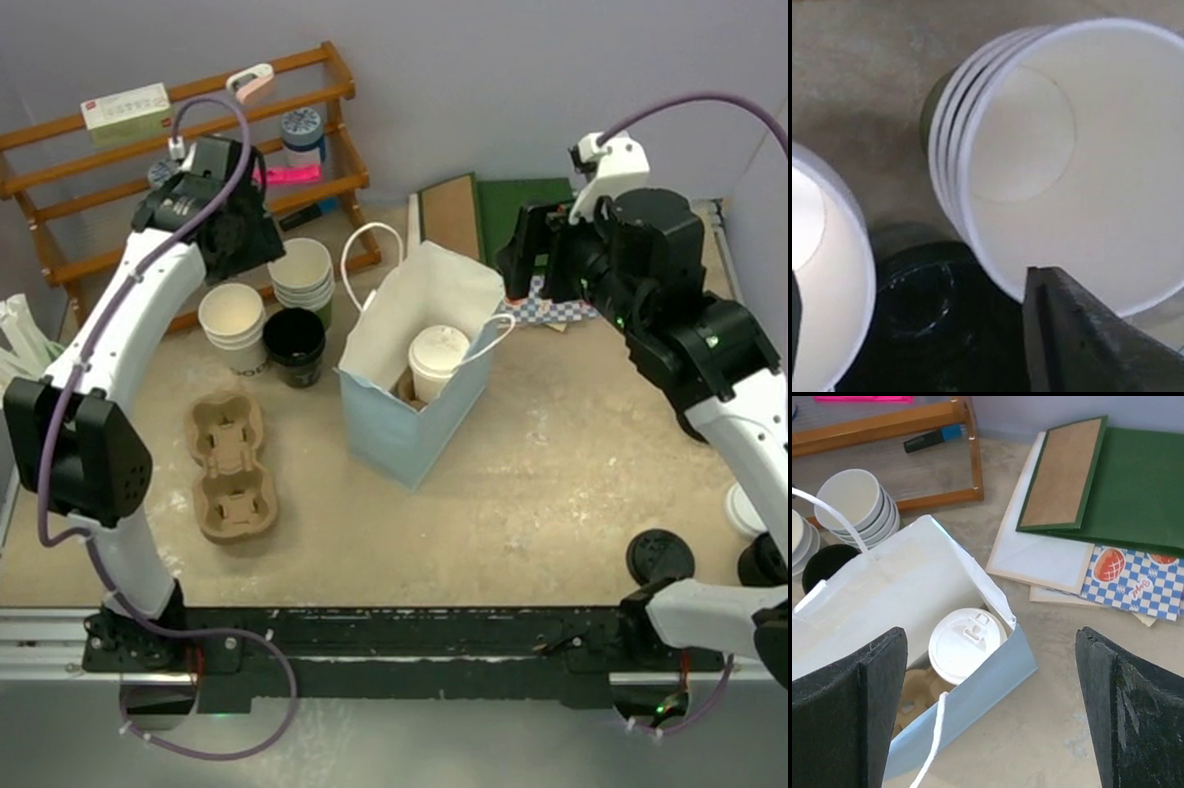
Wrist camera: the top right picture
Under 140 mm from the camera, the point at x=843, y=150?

No

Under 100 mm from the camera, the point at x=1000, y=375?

No

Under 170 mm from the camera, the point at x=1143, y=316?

No

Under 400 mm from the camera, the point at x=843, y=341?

Yes

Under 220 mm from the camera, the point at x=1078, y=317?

Yes

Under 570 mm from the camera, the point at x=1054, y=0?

Yes

